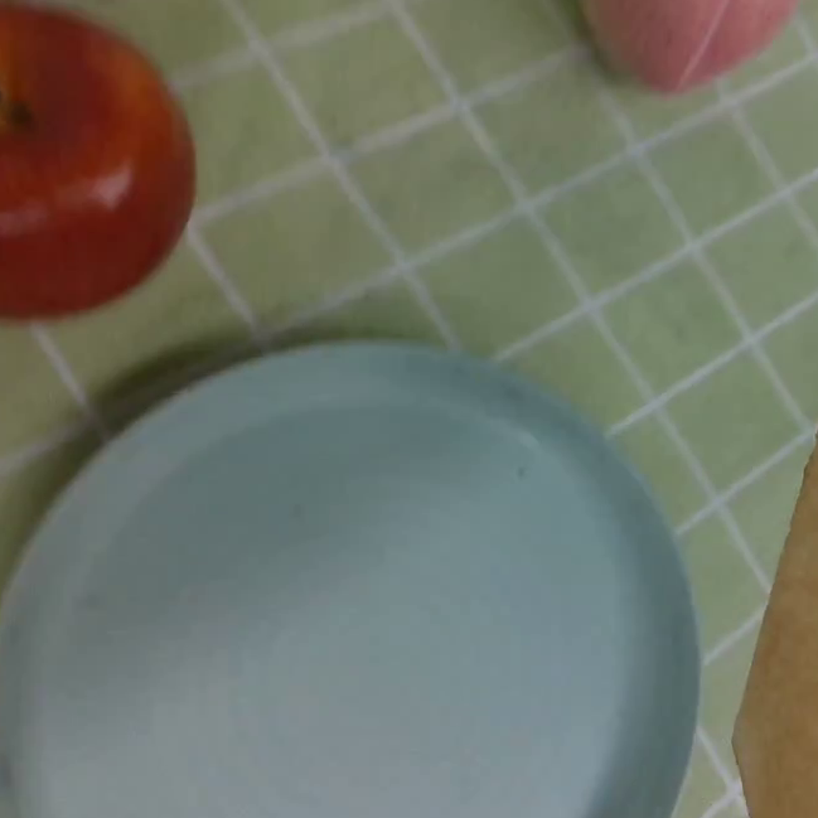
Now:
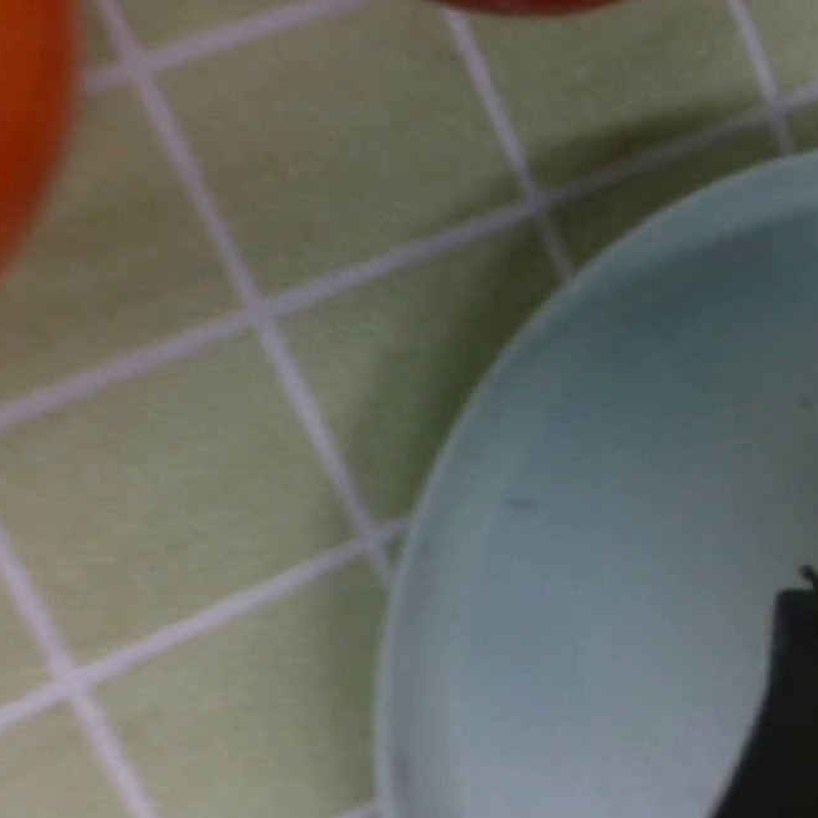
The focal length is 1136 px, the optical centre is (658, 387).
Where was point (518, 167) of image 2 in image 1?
[81, 399]
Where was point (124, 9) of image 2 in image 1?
out of view
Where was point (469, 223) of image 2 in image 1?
[48, 436]
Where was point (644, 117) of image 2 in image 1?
[167, 354]
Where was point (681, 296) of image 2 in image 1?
[200, 461]
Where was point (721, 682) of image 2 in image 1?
[263, 706]
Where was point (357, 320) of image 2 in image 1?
out of view
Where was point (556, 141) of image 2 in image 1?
[105, 377]
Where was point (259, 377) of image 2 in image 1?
out of view
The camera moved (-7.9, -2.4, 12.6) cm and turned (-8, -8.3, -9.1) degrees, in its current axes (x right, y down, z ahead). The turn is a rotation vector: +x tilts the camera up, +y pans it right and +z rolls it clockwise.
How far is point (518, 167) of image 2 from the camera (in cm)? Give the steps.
In image 1: (81, 399)
Lens distortion: small
With the camera's turn undone = (81, 399) rotated by (8, 8.3, 9.1) degrees = (286, 169)
Parallax in x = 286 − 518 = -232 px
Pixels from centre = 286 − 658 = -372 px
Depth = (focal length × move right − pixels from centre × move ahead) / parallax = (1136 × (-7.9) − (-372) × 12.6) / (-232) = (-8974.4 − (-4687.2)) / (-232) = -4287.2 / (-232) = 18.5 cm
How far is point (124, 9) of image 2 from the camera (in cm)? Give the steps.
In image 1: out of view, so can't triangulate
Depth by eye ≈ 16.8 cm
